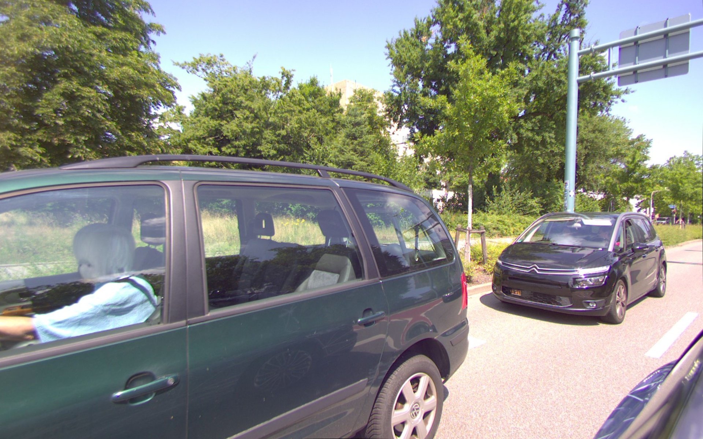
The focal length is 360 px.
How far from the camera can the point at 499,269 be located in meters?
6.16

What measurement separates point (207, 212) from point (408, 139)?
7.96 metres

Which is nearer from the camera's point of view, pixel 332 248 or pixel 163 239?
pixel 163 239

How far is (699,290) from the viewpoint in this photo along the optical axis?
753 centimetres

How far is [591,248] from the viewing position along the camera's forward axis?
5.39 meters

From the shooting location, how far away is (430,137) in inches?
337

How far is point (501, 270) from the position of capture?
616 cm

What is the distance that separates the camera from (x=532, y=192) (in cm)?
2365

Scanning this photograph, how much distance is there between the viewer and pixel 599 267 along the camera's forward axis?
514 centimetres

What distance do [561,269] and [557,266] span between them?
0.40 feet

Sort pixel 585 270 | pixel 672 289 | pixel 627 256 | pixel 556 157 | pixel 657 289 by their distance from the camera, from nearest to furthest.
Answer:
pixel 585 270
pixel 627 256
pixel 657 289
pixel 672 289
pixel 556 157

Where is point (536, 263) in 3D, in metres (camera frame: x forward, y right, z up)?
(5.49, 2.87, -0.70)

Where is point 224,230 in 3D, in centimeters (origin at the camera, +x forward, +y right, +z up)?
(168, -56, -7)

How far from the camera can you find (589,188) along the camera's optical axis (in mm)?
39821

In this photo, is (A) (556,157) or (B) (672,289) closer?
(B) (672,289)

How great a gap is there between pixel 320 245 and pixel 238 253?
834 millimetres

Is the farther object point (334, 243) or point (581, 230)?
point (581, 230)

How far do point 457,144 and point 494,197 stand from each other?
18578mm

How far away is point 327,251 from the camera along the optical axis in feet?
11.8

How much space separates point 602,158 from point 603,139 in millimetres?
2570

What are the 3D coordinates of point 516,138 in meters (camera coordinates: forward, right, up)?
(26.04, 12.16, 5.31)

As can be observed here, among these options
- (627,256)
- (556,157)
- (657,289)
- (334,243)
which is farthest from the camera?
(556,157)

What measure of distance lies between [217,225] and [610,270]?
221 inches
